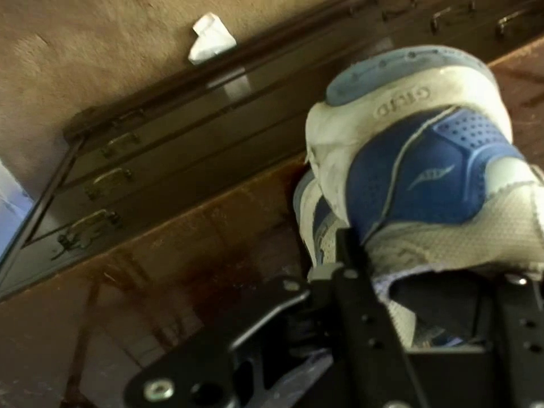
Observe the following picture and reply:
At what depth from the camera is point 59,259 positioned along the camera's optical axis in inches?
18.63

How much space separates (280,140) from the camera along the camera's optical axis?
49.4cm

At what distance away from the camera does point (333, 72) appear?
0.658 m

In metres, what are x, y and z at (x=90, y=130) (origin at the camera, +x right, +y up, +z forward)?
(-0.443, 0.181, 1.056)

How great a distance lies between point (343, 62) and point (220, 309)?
1.466 feet

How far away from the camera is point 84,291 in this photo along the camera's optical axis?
0.435 m

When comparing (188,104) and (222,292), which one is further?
(188,104)

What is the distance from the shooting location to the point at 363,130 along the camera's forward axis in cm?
15.3

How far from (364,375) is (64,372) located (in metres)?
0.496

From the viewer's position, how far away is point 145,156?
705mm

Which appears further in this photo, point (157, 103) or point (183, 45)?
point (183, 45)

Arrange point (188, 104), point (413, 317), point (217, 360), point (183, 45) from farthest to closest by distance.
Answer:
point (183, 45) > point (188, 104) > point (413, 317) > point (217, 360)

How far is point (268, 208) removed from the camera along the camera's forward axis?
0.431 meters

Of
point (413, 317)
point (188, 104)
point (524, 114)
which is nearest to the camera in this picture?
point (413, 317)

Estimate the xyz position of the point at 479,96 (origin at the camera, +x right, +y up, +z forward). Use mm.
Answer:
(74, 38, 143)

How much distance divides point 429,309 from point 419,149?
0.052 metres

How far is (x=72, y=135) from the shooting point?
1.073 m

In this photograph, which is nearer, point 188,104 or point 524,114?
point 524,114

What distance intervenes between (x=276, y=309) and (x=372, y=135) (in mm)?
77

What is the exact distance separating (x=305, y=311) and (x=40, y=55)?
3.840ft

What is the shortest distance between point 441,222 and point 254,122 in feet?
1.667

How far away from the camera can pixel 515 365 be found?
0.077 meters

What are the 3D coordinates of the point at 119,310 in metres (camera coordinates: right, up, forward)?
(-0.162, -0.114, 0.455)
